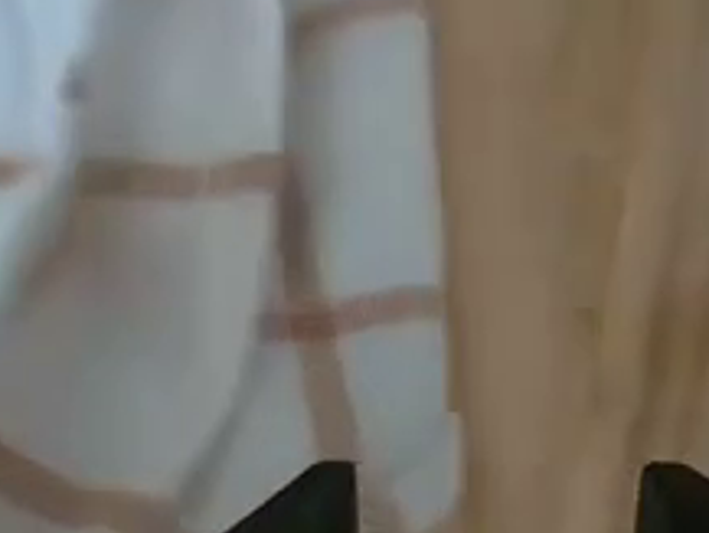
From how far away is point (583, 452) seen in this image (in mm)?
171

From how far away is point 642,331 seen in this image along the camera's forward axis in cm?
17.5

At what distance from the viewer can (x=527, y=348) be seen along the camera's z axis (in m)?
0.179

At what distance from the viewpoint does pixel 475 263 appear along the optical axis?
7.33 inches

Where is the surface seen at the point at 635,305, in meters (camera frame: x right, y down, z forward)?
(0.047, 0.007, 0.177)

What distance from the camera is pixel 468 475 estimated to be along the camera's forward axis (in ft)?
0.574

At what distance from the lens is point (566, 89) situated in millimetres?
192

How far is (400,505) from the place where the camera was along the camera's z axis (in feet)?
0.542

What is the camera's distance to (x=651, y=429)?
0.556 ft

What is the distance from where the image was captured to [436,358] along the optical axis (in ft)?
0.572
